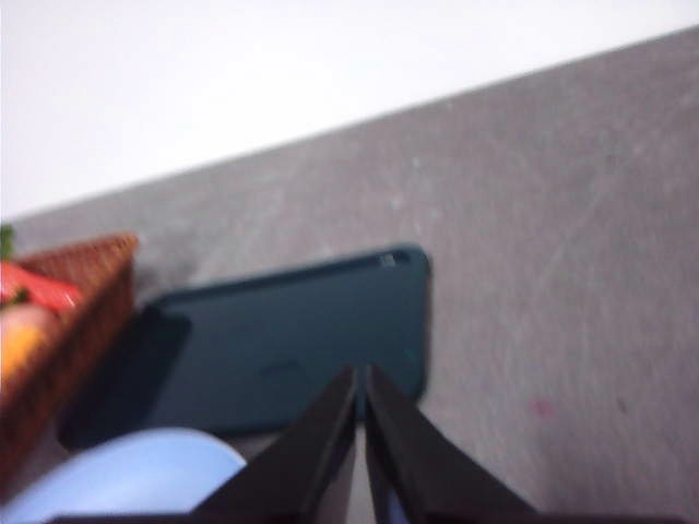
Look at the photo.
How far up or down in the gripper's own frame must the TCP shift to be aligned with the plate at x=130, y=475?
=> Go 149 mm down.
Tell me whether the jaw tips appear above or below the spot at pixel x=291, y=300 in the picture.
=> In the picture, the jaw tips are below the spot at pixel x=291, y=300.
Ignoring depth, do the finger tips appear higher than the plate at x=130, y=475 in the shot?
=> Yes.
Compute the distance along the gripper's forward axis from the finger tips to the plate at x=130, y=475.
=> Approximately 120 mm.
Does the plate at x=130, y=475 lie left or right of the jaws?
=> The answer is left.
